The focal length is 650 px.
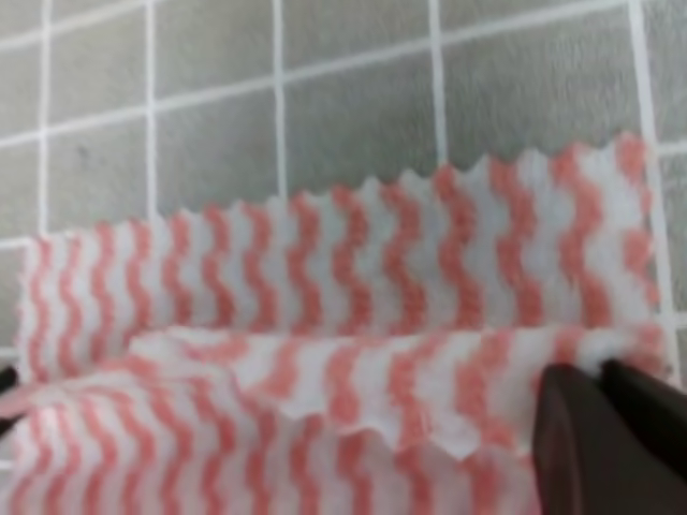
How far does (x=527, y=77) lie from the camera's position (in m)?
0.163

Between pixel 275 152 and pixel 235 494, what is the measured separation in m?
0.096

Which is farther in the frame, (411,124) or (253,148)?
(253,148)

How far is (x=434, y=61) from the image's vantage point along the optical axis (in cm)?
17.4

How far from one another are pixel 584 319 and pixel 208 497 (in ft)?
0.349

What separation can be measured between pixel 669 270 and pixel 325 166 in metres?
0.091

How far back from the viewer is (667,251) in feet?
0.481

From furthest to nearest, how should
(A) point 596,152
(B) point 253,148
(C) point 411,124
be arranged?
(B) point 253,148 > (C) point 411,124 > (A) point 596,152

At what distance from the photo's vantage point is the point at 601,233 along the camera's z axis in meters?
0.152

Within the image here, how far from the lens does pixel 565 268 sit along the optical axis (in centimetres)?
15.5

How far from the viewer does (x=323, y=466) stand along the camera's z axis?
0.532 ft

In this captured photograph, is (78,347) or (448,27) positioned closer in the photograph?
(448,27)

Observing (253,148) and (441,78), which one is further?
(253,148)

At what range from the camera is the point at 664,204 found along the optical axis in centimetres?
14.8

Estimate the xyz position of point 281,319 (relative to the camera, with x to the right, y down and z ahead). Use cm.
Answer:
(-1.4, 1.2, 18.5)

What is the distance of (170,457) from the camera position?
179 millimetres

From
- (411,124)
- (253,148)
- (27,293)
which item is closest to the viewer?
(411,124)

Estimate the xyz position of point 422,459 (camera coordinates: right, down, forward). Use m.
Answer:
(0.021, 0.042, 0.150)

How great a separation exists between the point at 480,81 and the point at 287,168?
0.192 feet

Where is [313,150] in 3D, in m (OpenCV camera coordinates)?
(-0.005, -0.036, 0.187)

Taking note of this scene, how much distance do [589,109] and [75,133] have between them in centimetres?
16.6

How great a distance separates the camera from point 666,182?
148 mm

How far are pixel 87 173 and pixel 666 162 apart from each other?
175 mm
